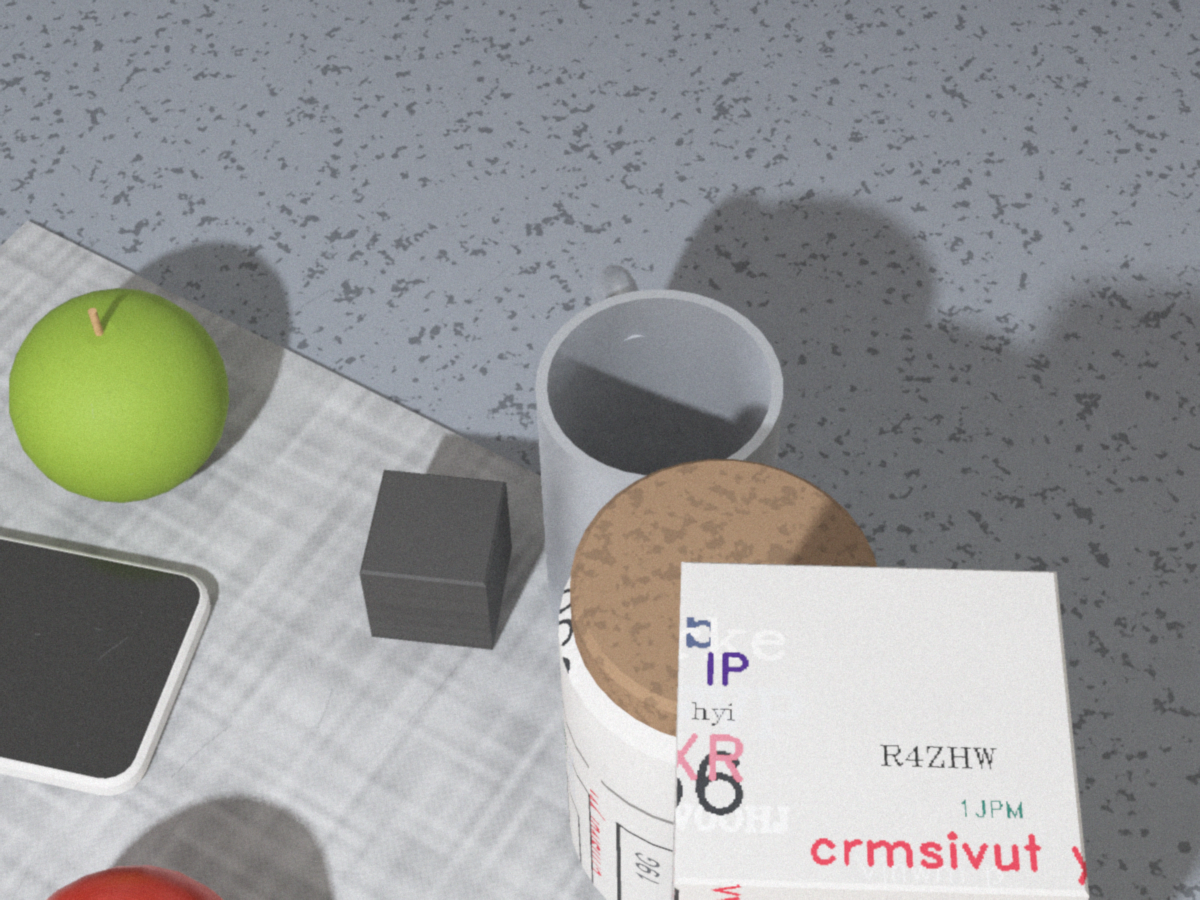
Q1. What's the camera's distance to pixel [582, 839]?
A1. approximately 57.4 centimetres

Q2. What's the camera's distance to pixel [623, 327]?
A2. approximately 59.3 centimetres

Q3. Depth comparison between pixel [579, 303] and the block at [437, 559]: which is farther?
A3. pixel [579, 303]

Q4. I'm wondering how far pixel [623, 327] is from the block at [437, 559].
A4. approximately 8.7 centimetres

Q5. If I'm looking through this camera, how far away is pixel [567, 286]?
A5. approximately 72.4 centimetres

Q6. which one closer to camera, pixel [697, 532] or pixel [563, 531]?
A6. pixel [697, 532]

